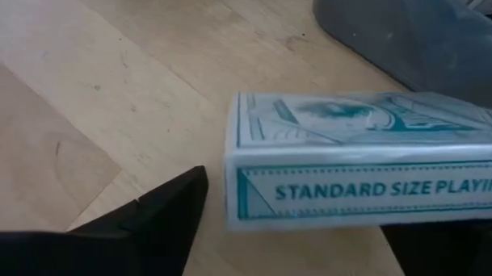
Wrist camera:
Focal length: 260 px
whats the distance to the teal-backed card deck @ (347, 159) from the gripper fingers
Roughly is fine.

approximately 6 centimetres

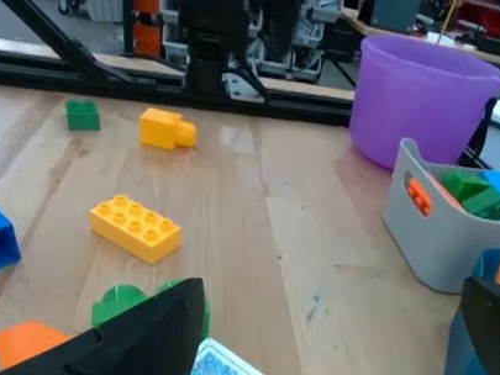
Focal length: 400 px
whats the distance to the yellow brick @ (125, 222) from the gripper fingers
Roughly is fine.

approximately 24 centimetres

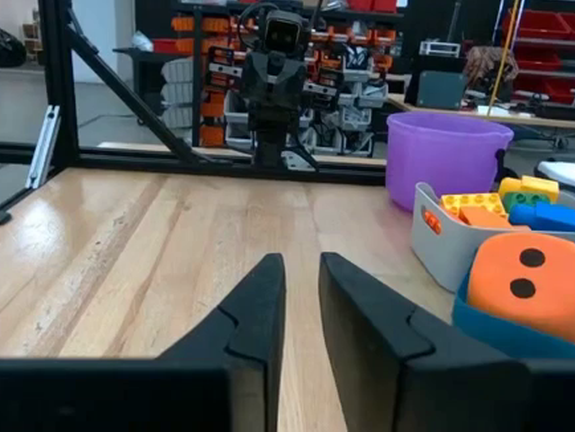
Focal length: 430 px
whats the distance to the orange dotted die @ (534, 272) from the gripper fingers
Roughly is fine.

approximately 29 centimetres

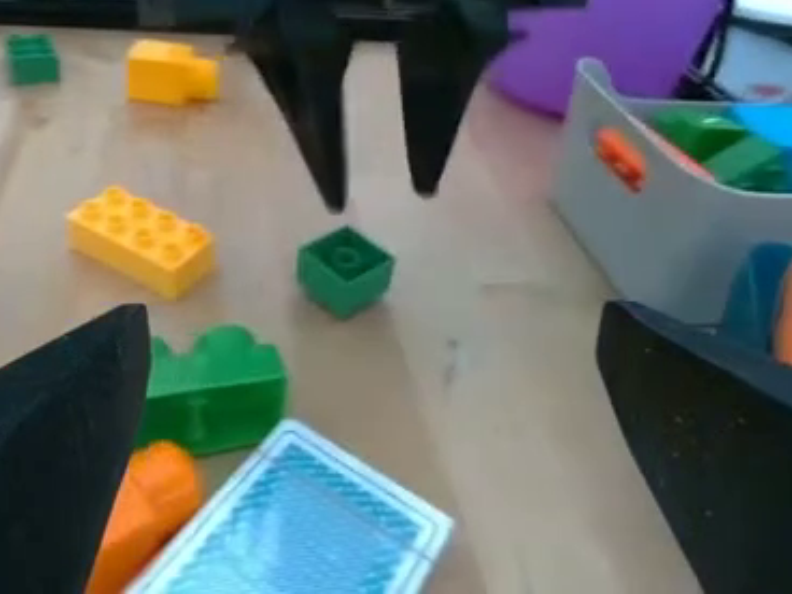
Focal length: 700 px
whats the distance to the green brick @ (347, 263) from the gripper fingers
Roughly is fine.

approximately 21 centimetres

